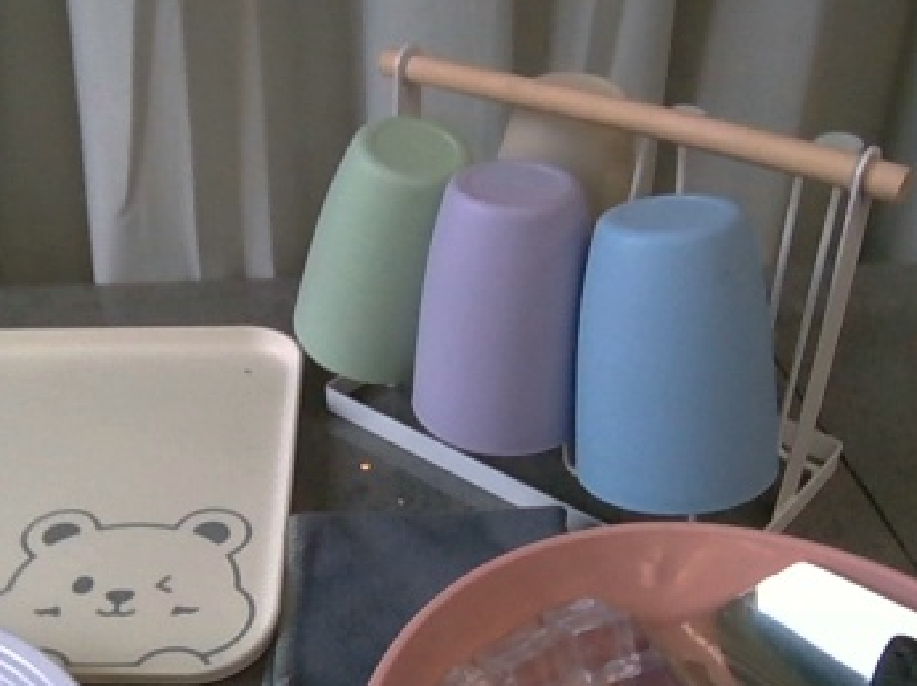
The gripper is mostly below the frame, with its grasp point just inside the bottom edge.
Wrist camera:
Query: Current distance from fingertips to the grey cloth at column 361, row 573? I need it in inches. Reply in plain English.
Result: The distance from the fingertips to the grey cloth at column 361, row 573 is 13 in.
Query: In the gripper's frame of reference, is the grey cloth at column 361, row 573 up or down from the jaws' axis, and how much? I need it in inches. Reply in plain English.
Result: For the arm to point straight at the grey cloth at column 361, row 573, its up/down shift in the gripper's own frame is 8 in down.
